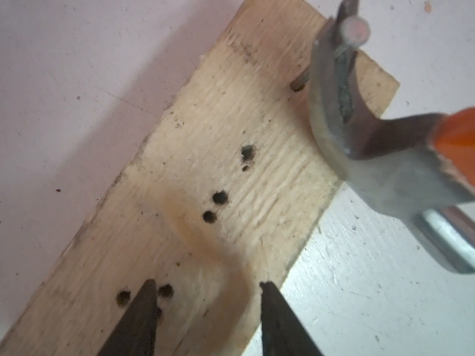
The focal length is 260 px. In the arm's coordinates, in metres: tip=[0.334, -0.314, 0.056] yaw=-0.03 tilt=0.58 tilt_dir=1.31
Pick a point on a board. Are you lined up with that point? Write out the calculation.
Board: pixel (197, 184)
Where the gripper would land: (207, 295)
Gap right in the image ≈ -0.004 m
Gap up in the image ≈ 0.038 m
Image right, in the arm's axes = (cos(yaw), sin(yaw)) = (cos(-0.03), sin(-0.03)) = (1.000, -0.030)
Image up, in the arm's axes = (-sin(yaw), cos(yaw)) = (0.030, 1.000)
Move = gap right · image right + gap up · image up = -0.004 · (1.000, -0.030) + 0.038 · (0.030, 1.000) = (-0.003, 0.038) m
New position = tip + move = (0.334, -0.314) + (-0.003, 0.038) = (0.331, -0.276) m
Distance to move = √((-0.003)² + 0.038²) = 0.038 m
Lined up (within 0.02 m)? 0.038 ≥ 0.02, so no
